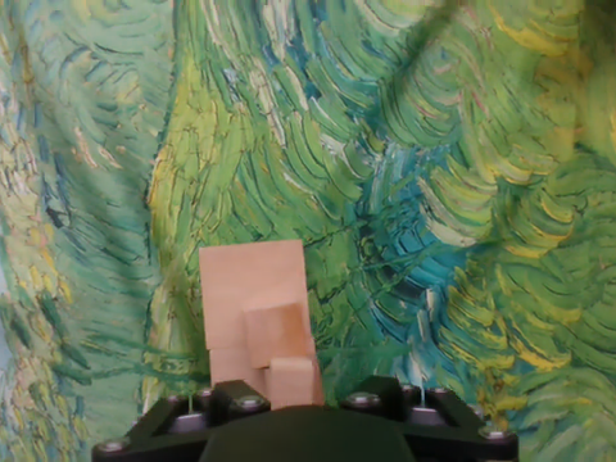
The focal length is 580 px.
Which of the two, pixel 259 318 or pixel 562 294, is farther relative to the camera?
pixel 562 294

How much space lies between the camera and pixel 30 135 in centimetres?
38.7

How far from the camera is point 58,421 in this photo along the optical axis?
385mm

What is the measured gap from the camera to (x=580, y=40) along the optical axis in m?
0.41

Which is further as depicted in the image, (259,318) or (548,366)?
(548,366)

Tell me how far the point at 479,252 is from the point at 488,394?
0.10 meters

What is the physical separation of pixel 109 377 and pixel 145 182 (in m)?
0.13

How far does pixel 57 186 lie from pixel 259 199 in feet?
0.44

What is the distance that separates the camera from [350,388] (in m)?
0.40

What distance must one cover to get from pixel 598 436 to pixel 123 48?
42.5cm

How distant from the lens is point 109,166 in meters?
0.39

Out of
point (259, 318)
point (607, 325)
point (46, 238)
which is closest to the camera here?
point (259, 318)

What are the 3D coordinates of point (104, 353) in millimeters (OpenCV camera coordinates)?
(-134, 81, 387)

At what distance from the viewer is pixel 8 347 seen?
38.3 cm

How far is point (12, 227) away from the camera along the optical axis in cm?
38.5

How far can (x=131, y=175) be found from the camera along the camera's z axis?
0.39m

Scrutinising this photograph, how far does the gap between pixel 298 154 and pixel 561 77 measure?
197mm

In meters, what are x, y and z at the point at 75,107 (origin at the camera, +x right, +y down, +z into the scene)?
(-0.155, -0.082, 0.388)

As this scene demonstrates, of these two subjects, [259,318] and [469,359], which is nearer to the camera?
[259,318]

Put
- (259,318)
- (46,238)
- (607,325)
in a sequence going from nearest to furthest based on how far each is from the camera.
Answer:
(259,318) < (46,238) < (607,325)

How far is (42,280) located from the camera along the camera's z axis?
38.5cm

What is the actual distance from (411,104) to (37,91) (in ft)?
0.83

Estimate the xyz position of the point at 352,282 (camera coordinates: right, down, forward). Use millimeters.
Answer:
(31, 36, 401)
